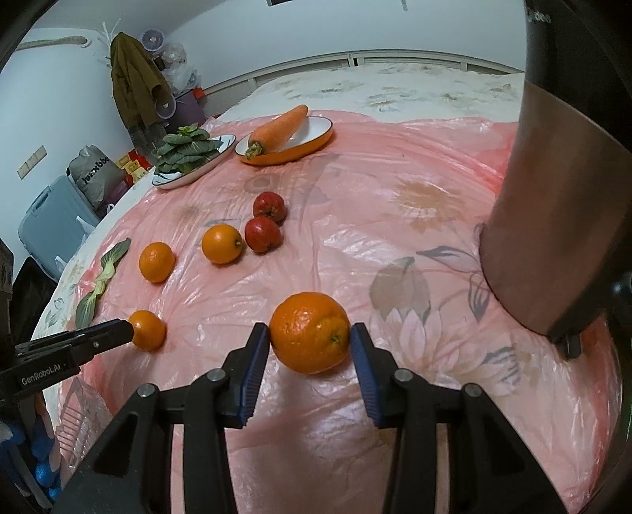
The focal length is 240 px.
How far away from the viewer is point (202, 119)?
68.80 inches

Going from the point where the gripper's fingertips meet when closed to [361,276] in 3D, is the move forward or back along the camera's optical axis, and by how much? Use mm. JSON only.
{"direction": "forward", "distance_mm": 50}

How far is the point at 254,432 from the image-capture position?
11.9 cm

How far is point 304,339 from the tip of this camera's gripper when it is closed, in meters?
0.019

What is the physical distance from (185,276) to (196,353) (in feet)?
0.306

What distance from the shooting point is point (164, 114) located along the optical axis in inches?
53.14

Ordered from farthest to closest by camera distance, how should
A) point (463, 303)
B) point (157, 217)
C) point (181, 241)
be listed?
point (157, 217) > point (181, 241) > point (463, 303)

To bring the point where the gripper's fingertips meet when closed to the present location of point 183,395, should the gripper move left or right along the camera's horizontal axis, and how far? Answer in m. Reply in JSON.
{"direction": "left", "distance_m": 0.046}

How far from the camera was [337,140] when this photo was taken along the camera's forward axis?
34.5 centimetres

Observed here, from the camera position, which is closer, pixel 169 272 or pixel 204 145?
pixel 169 272

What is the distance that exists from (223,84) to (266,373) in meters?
2.232

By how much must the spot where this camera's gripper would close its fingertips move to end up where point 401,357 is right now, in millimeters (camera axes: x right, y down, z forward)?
(55, 20, 5)

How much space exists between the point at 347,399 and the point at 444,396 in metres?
0.070

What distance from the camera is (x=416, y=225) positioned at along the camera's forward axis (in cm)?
20.3

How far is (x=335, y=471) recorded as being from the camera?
0.316 feet

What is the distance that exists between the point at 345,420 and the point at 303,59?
2002 millimetres

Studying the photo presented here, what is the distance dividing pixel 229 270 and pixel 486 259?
23.3 cm

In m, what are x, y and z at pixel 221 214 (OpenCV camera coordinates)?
(-0.106, -0.061, 0.274)

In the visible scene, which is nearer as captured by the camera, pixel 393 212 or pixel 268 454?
pixel 268 454

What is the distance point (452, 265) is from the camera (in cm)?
17.4

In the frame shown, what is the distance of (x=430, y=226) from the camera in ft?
0.656

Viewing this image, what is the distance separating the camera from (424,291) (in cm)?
16.1

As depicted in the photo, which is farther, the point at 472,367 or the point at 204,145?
the point at 204,145

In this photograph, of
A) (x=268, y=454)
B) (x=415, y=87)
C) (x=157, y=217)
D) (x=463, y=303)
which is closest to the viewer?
(x=268, y=454)

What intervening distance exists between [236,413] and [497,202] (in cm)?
23.3

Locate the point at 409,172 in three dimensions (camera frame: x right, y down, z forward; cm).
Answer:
(11.4, -10.6, 24.9)

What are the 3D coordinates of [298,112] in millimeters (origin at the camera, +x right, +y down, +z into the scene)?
(-21, -281, 385)
